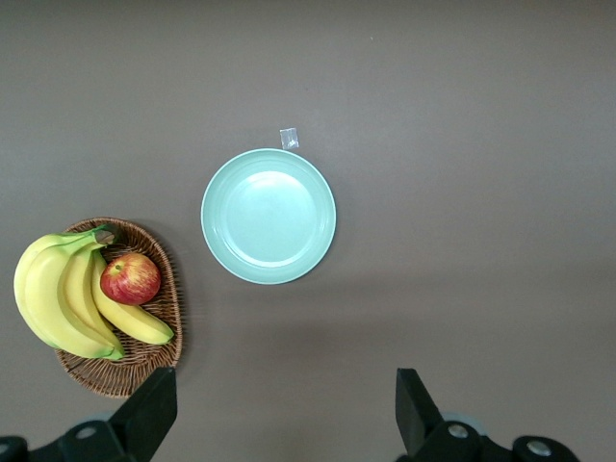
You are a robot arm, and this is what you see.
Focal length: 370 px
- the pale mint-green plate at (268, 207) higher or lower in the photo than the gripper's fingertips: Higher
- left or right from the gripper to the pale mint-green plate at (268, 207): Left
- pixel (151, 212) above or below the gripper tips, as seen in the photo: Above
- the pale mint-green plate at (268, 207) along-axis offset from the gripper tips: 40.2cm
